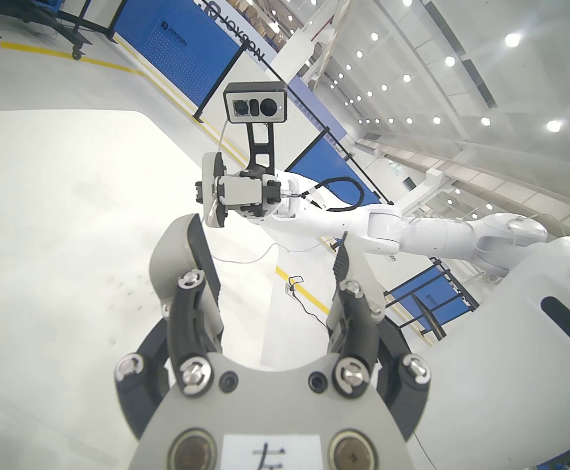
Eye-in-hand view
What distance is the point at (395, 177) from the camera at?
557.1 cm.
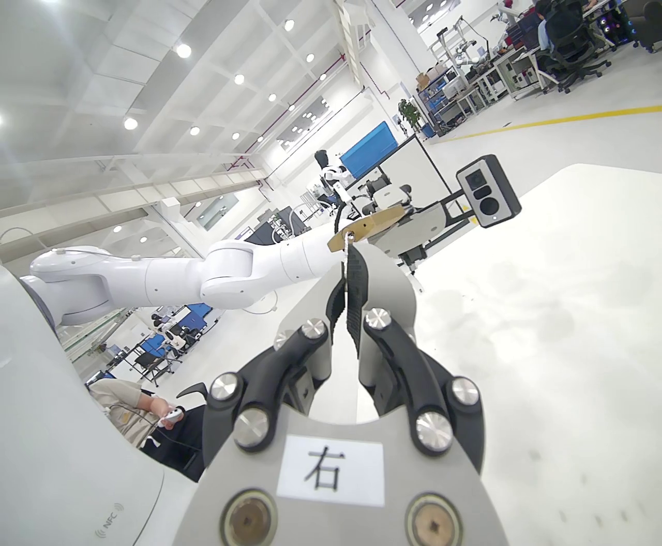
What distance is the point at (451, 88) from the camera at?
533.2 cm.
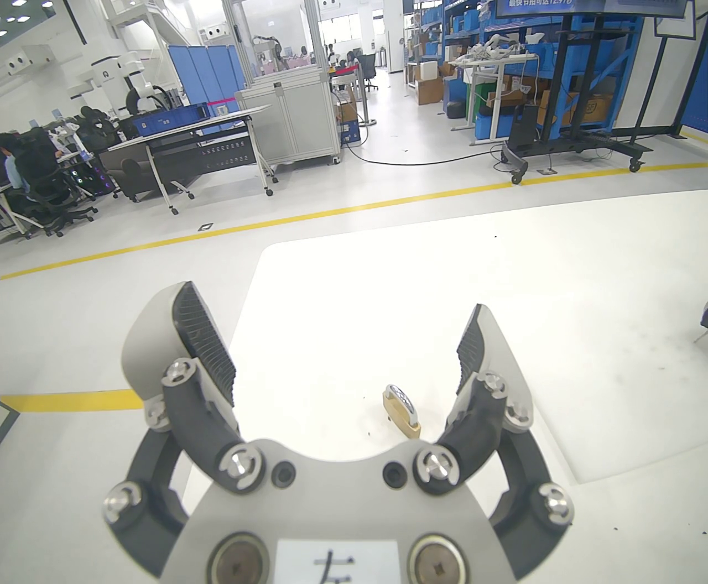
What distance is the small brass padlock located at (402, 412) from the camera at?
23.8 cm.
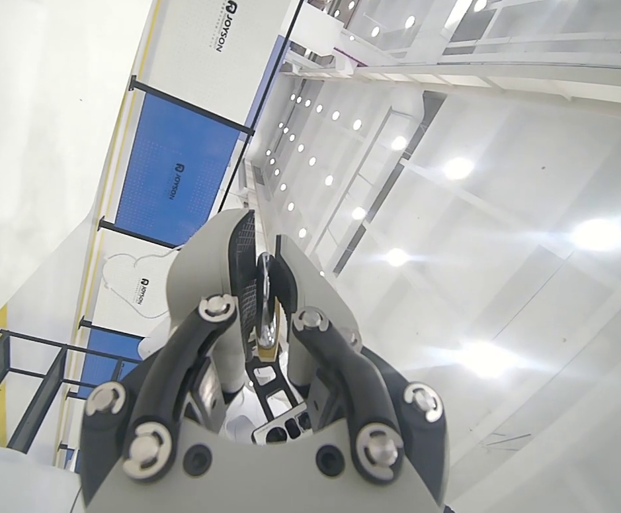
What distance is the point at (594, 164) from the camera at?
565.8 cm.
